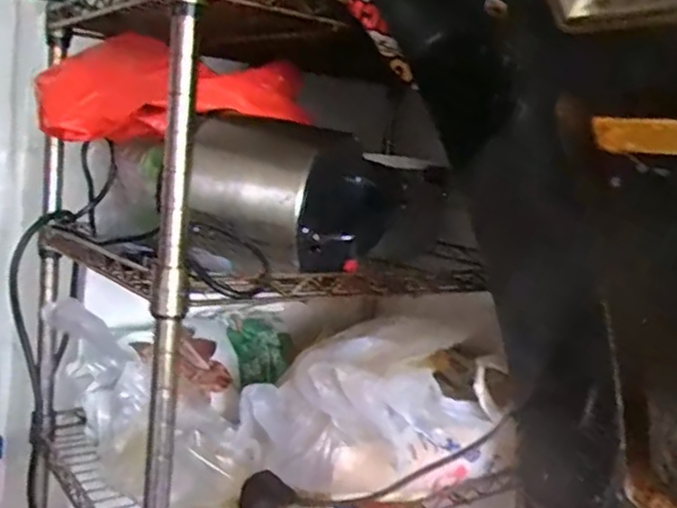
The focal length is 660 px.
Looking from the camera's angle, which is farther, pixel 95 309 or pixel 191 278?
pixel 95 309

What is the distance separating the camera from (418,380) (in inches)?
25.68

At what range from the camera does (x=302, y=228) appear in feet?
1.627

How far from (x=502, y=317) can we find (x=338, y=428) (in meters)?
0.206

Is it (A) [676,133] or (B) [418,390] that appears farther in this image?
(B) [418,390]

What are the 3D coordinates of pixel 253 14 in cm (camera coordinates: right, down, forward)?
(-6.8, -19.0, 52.7)

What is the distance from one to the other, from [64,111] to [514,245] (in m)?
0.432

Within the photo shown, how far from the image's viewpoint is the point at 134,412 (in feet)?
2.083

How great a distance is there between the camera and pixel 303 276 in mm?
514

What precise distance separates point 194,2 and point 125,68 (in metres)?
0.192

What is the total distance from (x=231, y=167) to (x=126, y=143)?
0.356 feet

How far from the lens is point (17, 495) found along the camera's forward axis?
98.5 cm

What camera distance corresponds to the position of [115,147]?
605 mm

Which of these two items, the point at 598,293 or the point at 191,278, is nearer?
the point at 191,278

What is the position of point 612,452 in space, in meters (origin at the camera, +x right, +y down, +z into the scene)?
(0.245, 0.178, 0.594)

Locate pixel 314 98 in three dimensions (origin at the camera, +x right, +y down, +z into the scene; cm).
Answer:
(-2.8, -18.5, 78.9)

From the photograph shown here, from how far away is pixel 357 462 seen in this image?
61.7 cm

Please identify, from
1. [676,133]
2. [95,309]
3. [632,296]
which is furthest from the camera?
[95,309]

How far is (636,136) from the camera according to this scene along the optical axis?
0.377 metres

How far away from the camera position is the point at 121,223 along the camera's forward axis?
686mm

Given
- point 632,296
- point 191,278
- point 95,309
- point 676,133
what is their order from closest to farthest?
point 676,133
point 191,278
point 632,296
point 95,309

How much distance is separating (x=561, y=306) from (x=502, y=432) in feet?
0.497

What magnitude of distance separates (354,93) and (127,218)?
1.064 feet
